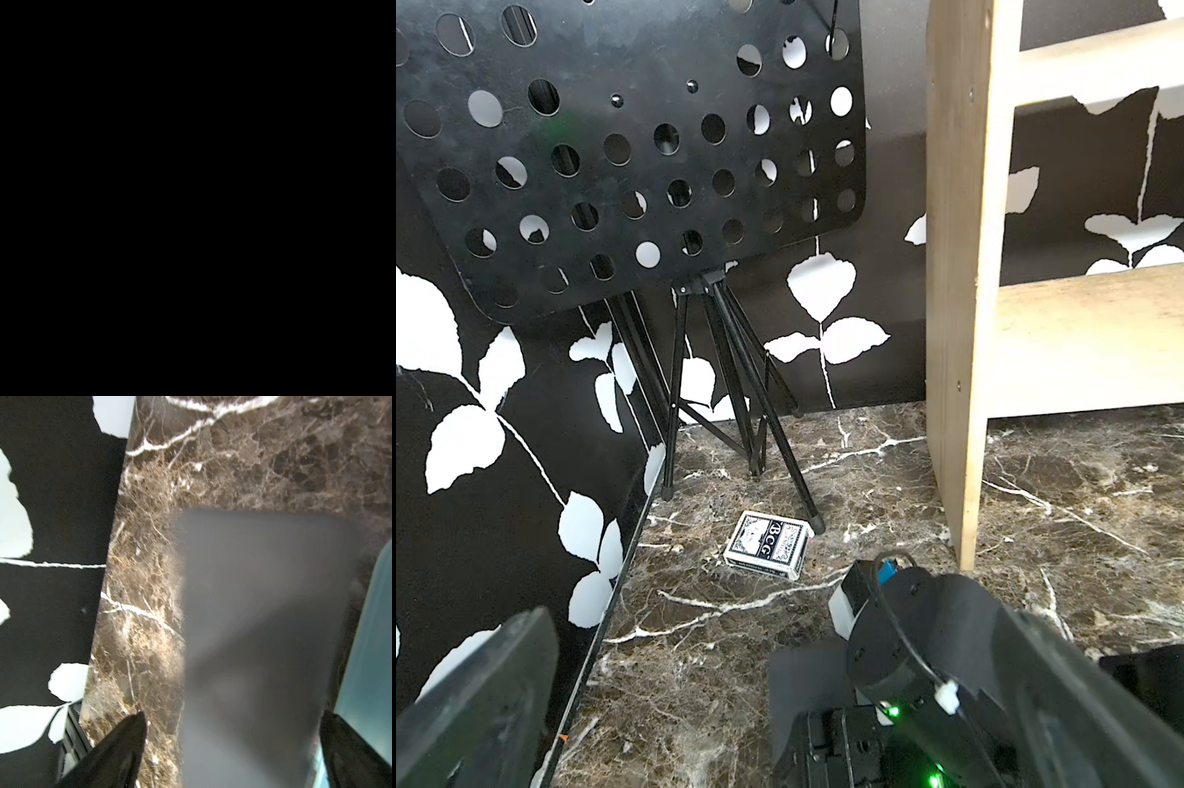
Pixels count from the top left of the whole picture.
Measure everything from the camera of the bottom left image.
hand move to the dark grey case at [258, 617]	right 1.9 centimetres; up 1.2 centimetres; forward 6.3 centimetres
